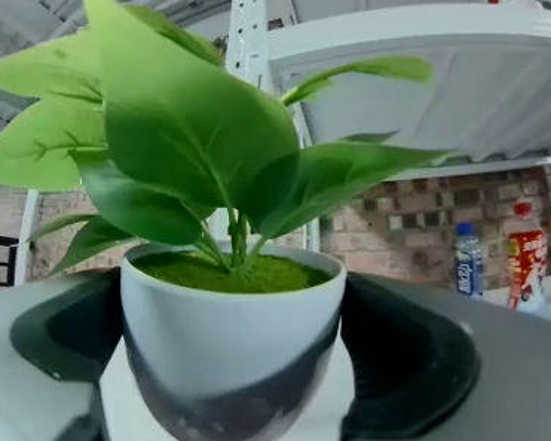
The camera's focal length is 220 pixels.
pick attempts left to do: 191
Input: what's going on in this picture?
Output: a leafy green plant in a white pot sits between the dark pads of a gripper, with a brick wall, white shelving and two bottles in the background.
Input: I'd like the distance from the camera to the spot at pixel (x=49, y=213). [cm] Round it. Just the number.
Output: 132
Input: Say how far the white pot @ (x=229, y=322) is from the spot at pixel (x=312, y=27). [cm] Round it. Just the number.
Output: 27
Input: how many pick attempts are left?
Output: there are 191 pick attempts left.
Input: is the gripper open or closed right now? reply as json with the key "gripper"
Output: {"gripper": "open"}
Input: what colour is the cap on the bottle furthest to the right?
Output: the cap is red.
